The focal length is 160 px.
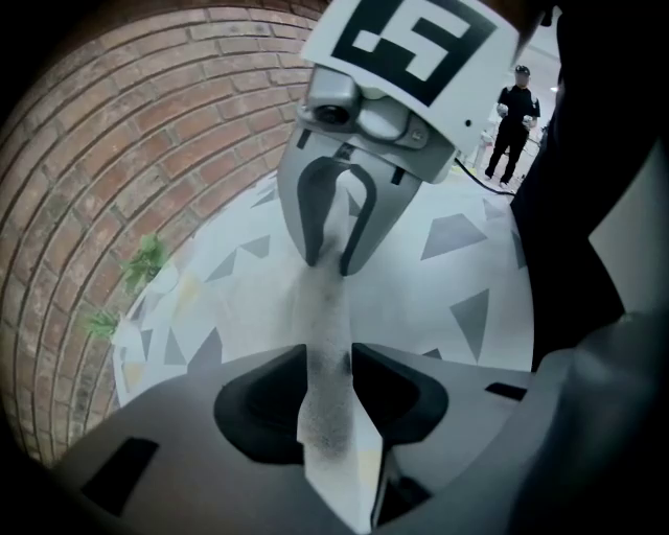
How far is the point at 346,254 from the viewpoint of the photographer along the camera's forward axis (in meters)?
0.132

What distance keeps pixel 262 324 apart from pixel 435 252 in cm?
21.5

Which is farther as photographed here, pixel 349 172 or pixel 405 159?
pixel 349 172

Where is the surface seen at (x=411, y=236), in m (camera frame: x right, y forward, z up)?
(0.104, 0.191, 0.041)

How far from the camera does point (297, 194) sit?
4.47 inches

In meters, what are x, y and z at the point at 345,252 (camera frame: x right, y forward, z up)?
(0.012, 0.132, 0.013)

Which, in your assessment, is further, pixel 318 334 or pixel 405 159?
pixel 318 334

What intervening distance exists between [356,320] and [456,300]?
4.08 inches

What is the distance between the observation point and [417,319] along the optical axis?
13.2cm

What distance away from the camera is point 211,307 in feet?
0.586

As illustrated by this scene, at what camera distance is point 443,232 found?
0.186 m

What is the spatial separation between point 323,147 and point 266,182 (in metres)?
0.384

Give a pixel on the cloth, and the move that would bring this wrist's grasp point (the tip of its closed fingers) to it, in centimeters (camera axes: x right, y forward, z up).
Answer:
[320, 312], offset (-1.7, 1.0, 1.8)

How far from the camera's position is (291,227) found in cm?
13.2

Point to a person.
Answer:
(511,114)

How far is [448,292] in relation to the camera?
140mm

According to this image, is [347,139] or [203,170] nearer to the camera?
[347,139]

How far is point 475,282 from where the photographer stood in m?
0.138

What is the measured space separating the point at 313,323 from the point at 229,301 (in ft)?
0.436
